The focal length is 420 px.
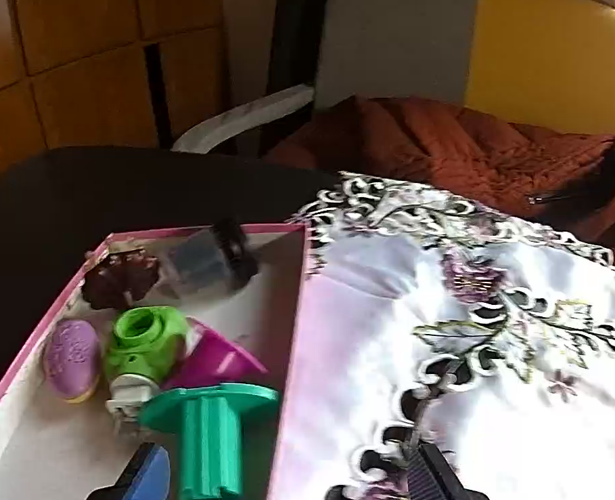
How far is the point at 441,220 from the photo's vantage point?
0.405 metres

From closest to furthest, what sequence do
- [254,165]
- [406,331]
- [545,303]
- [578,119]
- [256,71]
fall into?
[406,331] < [545,303] < [254,165] < [578,119] < [256,71]

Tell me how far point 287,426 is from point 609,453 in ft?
0.698

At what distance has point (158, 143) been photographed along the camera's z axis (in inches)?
48.69

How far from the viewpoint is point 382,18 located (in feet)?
2.870

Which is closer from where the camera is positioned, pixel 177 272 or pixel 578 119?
pixel 177 272

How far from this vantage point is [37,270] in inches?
14.33

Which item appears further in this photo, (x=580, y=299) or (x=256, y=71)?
(x=256, y=71)

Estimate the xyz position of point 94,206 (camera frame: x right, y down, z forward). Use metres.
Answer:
(-0.263, -0.064, 0.472)

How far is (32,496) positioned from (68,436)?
1.80 inches

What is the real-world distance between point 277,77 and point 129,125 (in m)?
0.444

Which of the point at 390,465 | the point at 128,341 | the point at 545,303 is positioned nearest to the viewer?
the point at 390,465

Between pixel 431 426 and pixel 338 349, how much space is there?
0.081 meters

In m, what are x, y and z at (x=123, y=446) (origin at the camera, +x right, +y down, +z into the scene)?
(-0.106, 0.108, 0.201)

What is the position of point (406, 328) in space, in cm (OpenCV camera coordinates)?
(7.0, 5.4, 28.5)

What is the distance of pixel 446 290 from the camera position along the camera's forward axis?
1.070 ft

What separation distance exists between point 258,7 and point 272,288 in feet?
4.279

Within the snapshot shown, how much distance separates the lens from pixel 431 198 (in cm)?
42.0

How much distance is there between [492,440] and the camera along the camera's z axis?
0.204m

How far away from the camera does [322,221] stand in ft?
1.329

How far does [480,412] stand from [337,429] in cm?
8.8

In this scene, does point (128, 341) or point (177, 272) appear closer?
point (128, 341)

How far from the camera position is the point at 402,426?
0.222 metres
